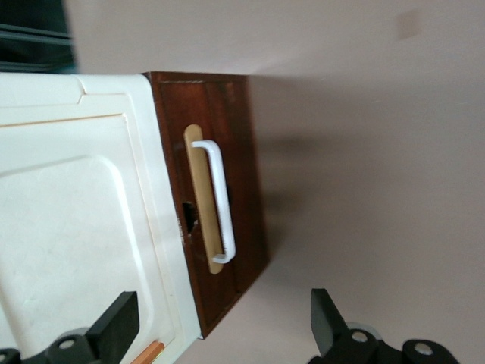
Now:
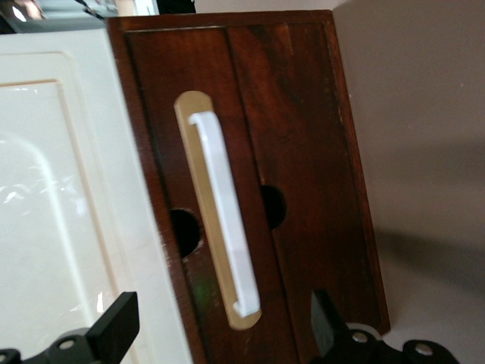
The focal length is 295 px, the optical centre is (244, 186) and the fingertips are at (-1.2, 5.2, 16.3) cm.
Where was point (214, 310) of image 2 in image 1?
[203, 264]
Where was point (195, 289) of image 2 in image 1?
[194, 253]
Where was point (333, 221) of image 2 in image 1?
[249, 203]
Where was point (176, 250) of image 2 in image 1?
[186, 229]
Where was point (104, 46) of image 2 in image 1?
[148, 91]
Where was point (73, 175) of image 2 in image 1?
[132, 183]
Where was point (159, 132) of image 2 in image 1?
[177, 151]
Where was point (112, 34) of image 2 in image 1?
[153, 83]
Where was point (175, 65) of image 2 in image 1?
[183, 106]
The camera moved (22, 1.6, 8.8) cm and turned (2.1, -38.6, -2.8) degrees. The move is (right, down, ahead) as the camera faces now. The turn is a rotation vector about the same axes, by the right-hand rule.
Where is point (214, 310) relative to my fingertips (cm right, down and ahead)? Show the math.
Match in image 1: (203, 264)
Lens distortion: small
Corrected for the turn = (203, 264) rotated by (-2.1, 38.6, 2.8) degrees = (415, 292)
Parallax in x = 415 - 214 = 201 px
Pixels from centre = 415 - 244 = 171 px
Depth = (focal length * move right - pixels from centre * move ahead) / parallax = (295 * 22 - 171 * 8.8) / 201 = (6490 - 1504.8) / 201 = 4985.2 / 201 = 24.8 cm
Right of the camera = (x - centre x) * depth / focal length = (214 - 244) * 24.8 / 295 = -2.5 cm
Down from the camera = (y - centre y) * depth / focal length = (310 - 186) * 24.8 / 295 = 10.4 cm
Offset = (right, down, depth) - fingertips = (-2.5, 10.4, 24.8) - (-1.2, 5.2, 16.3) = (-1.3, 5.2, 8.5) cm
Between the fingers? no
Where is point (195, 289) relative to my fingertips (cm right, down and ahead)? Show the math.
Match in image 1: (194, 253)
Lens distortion: small
Corrected for the turn = (194, 253) rotated by (-2.1, 38.6, 2.8) degrees = (404, 277)
Parallax in x = 404 - 195 = 209 px
Pixels from centre = 404 - 244 = 160 px
Depth = (focal length * move right - pixels from centre * move ahead) / parallax = (295 * 22 - 160 * 8.8) / 209 = (6490 - 1408) / 209 = 5082 / 209 = 24.3 cm
Right of the camera = (x - centre x) * depth / focal length = (195 - 244) * 24.3 / 295 = -4.0 cm
Down from the camera = (y - centre y) * depth / focal length = (289 - 186) * 24.3 / 295 = 8.5 cm
Offset = (right, down, depth) - fingertips = (-4.0, 8.5, 24.3) - (-1.2, 5.2, 16.3) = (-2.8, 3.3, 8.0) cm
Between the fingers? no
